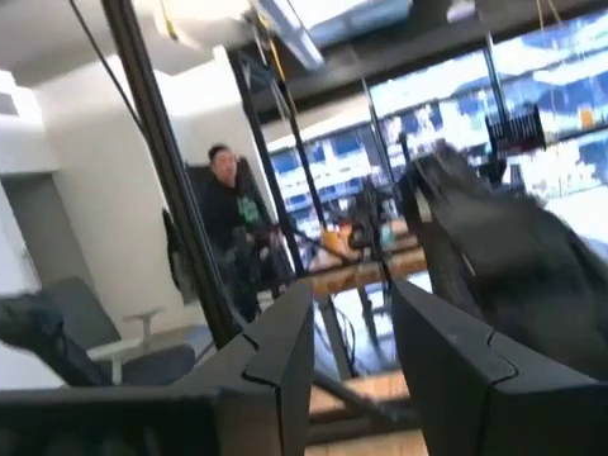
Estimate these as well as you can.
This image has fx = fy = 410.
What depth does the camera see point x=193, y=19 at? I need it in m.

approximately 3.79 m

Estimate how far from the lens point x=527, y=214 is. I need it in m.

approximately 0.25 m

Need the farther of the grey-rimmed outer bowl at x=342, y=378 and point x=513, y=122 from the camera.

not found

